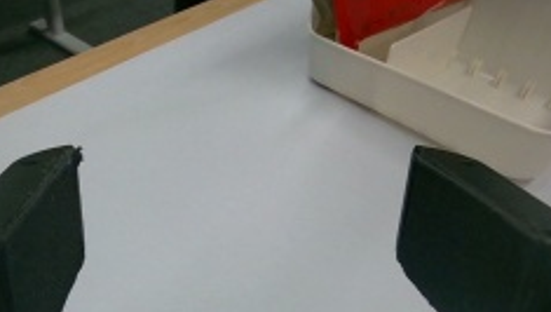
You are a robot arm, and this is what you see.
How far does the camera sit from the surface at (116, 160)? 378 millimeters from the camera.
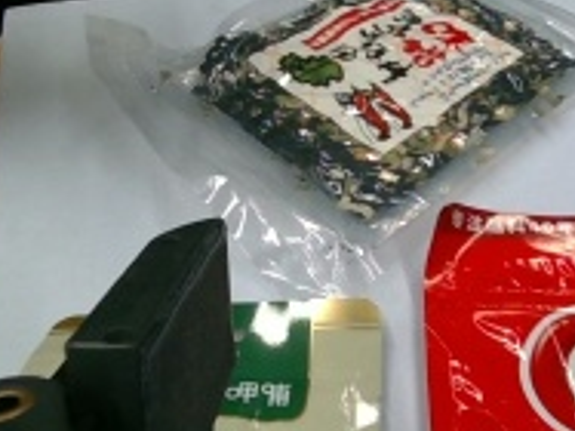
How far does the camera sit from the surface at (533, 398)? 229 millimeters from the camera.
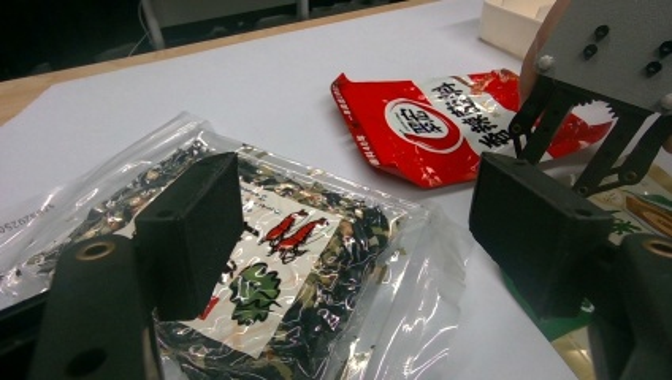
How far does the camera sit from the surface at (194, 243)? 76 millimeters from the camera.
